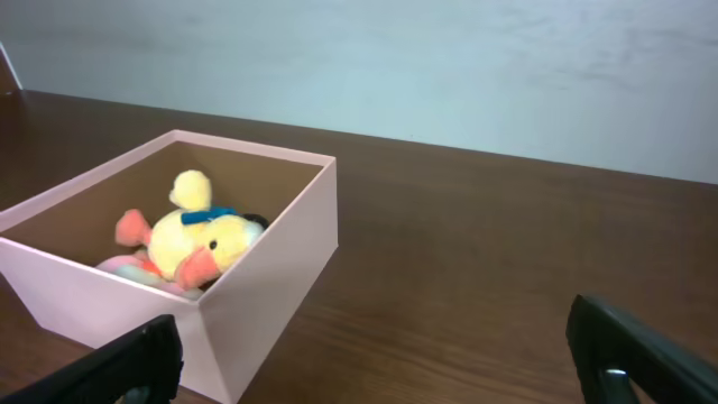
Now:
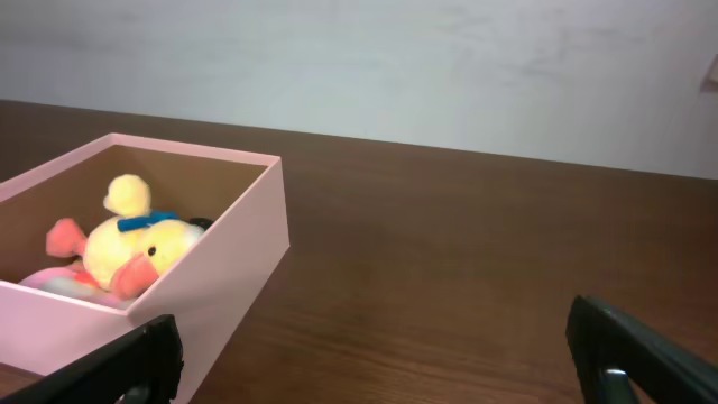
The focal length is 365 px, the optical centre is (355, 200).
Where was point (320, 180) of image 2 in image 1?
[367, 181]
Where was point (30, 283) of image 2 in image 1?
[105, 268]
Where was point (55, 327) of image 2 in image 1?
[129, 311]
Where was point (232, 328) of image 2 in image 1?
[283, 323]
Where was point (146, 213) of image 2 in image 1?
[207, 208]
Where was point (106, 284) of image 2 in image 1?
[168, 274]
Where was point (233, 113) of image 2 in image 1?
[282, 113]
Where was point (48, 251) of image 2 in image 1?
[117, 240]
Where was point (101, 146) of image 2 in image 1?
[165, 142]
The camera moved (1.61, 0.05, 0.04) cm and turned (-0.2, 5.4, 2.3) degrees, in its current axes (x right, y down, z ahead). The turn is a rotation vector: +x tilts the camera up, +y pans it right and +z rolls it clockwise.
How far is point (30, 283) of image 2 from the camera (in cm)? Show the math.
In image 1: (105, 268)
Lens distortion: small
Without the rotation = (105, 268) rotated by (0.2, -5.4, -2.3) degrees = (54, 283)
Parallax in x = 54 - 30 = 24 px
Pixels from centre = 54 - 355 = -301 px
Depth = (focal length × move right - pixels from centre × move ahead) / parallax = (365 × 1.61 - (-301) × 0.04) / 24 = (587.65 - (-12.04)) / 24 = 599.69 / 24 = 25.0 cm
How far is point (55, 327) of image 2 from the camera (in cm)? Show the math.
In image 1: (129, 311)
Lens distortion: small
Without the rotation = (129, 311) rotated by (0.2, -5.4, -2.3) degrees = (84, 327)
Parallax in x = 84 - 55 = 29 px
Pixels from centre = 84 - 355 = -271 px
Depth = (focal length × move right - pixels from centre × move ahead) / parallax = (365 × 1.61 - (-271) × 0.04) / 29 = (587.65 - (-10.84)) / 29 = 598.49 / 29 = 20.6 cm
